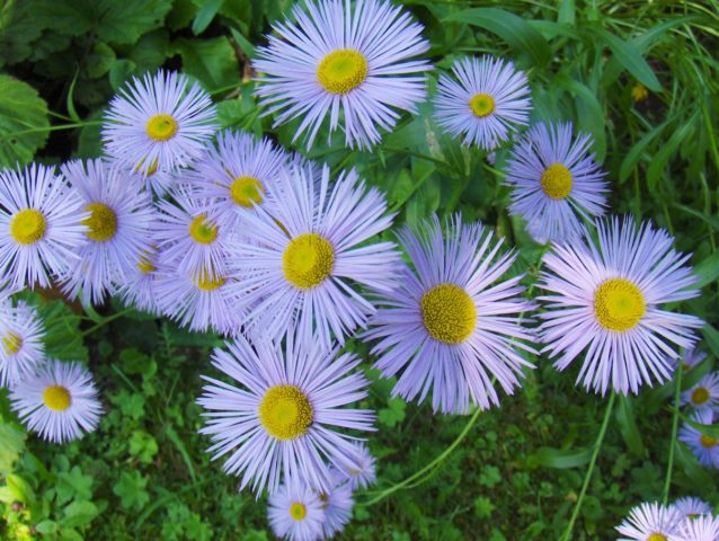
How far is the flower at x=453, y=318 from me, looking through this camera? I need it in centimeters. Estimated at 24.0 cm.
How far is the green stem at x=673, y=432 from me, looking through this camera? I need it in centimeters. Estimated at 30.6 cm.
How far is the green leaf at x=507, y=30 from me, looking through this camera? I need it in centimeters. Estimated at 28.5 cm.
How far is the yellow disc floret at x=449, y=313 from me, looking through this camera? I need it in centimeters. Estimated at 24.0 cm.
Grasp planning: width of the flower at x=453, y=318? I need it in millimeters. About 49 mm across.
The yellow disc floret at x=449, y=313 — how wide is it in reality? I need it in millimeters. Probably around 15 mm.
